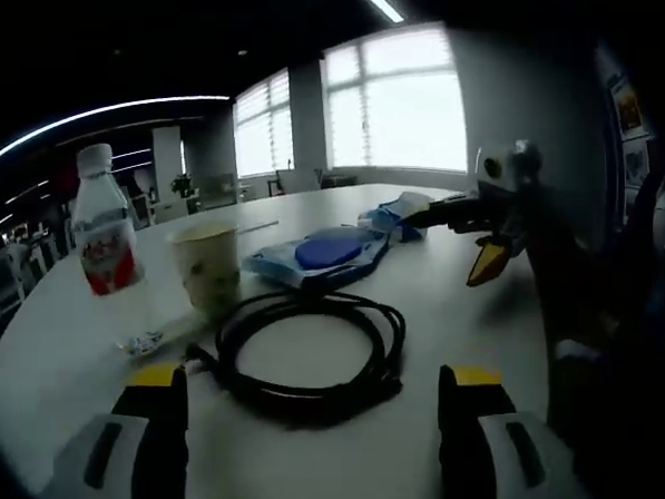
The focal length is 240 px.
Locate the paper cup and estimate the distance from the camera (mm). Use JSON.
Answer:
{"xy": [208, 266], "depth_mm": 177}

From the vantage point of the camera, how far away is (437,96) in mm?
1899

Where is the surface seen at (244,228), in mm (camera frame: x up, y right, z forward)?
(53, -221, 565)

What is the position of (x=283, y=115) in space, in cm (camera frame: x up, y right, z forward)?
(226.5, -78.7, 345.1)

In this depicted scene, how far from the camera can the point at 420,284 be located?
25.9 cm

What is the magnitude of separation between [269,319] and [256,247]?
23.6 centimetres

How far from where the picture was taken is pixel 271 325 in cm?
19.7

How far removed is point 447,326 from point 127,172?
6.417 m

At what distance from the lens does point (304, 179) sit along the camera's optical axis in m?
2.086

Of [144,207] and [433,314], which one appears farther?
[144,207]

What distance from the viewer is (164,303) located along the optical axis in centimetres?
22.5

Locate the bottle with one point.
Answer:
(105, 238)

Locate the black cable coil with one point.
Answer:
(306, 355)

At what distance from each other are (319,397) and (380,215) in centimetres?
36.2

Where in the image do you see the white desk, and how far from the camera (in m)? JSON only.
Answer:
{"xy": [434, 311], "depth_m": 0.207}

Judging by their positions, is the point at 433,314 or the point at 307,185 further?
the point at 307,185

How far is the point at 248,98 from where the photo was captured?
393.8 centimetres

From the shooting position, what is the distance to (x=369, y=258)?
0.314 metres

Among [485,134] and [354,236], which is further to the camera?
[485,134]

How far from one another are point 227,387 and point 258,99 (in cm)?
490.1

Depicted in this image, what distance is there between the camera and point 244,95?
401.5 cm
